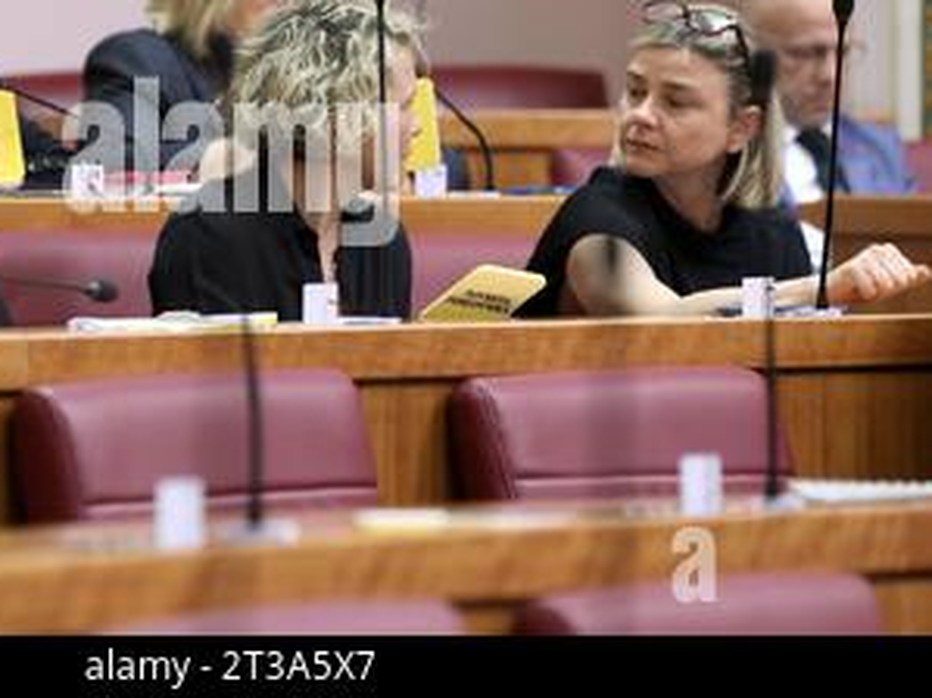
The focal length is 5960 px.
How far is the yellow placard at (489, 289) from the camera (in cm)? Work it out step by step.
Opposite edges: (418, 319), (544, 278)
Actual size parallel to the image plane ≈ 17.8 cm
Size in the image = √((544 - 418)² + (319 - 278)²) = 133 px
Distance from the camera = focal length · actual size / size in the image = 5960 · 17.8 / 133 = 797.7 cm
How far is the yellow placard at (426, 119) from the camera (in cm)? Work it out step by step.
Opposite edges: (424, 77), (424, 170)
Actual size parallel to the image plane ≈ 18.4 cm
Size in the image = 170 - 77 = 93 px
Distance from the camera = focal length · actual size / size in the image = 5960 · 18.4 / 93 = 1179.2 cm
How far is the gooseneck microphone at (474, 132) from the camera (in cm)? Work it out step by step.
Opposite edges: (435, 83), (491, 191)
Actual size parallel to the image plane ≈ 26.2 cm
Size in the image = √((491 - 435)² + (191 - 83)²) = 122 px
Distance from the camera = focal length · actual size / size in the image = 5960 · 26.2 / 122 = 1279.9 cm
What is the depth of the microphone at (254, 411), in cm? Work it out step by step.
Opposite edges: (251, 322), (257, 530)
Actual size parallel to the image plane ≈ 18.7 cm
Size in the image = √((257 - 251)² + (530 - 322)²) = 208 px
Distance from the camera = focal length · actual size / size in the image = 5960 · 18.7 / 208 = 535.8 cm
